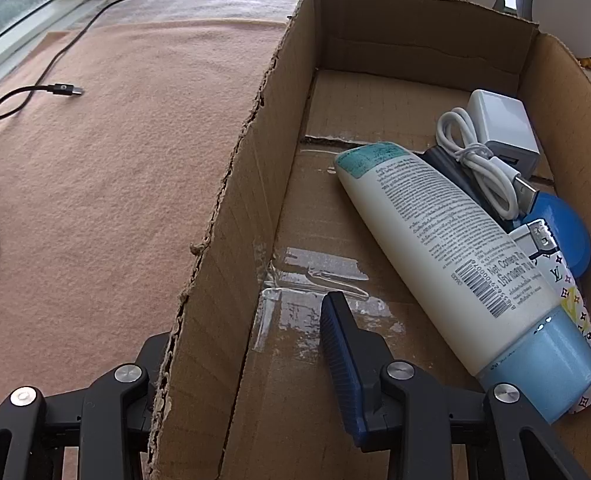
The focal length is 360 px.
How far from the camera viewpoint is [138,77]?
0.235m

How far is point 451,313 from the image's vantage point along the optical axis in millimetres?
108

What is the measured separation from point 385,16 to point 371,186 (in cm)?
13.0

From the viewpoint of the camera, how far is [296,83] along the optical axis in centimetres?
16.3

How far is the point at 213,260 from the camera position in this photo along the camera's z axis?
8.4 centimetres

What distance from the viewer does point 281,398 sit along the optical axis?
4.53 inches

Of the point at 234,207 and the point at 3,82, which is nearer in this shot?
the point at 234,207

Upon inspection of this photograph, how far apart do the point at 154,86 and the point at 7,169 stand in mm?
122

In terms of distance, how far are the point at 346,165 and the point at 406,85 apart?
0.105 meters

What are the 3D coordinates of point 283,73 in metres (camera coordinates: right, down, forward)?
(-0.004, -0.067, 0.136)

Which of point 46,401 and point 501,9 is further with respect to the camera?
point 501,9

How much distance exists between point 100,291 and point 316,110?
0.486 ft

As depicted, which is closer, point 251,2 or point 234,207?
point 234,207

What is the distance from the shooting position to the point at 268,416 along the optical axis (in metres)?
0.111

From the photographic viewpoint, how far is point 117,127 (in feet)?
0.663

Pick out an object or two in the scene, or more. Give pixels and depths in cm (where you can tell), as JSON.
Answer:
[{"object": "light blue cap", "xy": [545, 366], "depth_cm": 8.5}, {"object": "white charger plug", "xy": [504, 126], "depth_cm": 15.9}, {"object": "small patterned pouch", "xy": [573, 309]}, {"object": "coiled white cable", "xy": [477, 162]}]

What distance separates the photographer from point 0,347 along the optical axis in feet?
0.396

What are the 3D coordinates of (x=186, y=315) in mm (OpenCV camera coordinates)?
(-22, 16, 71)
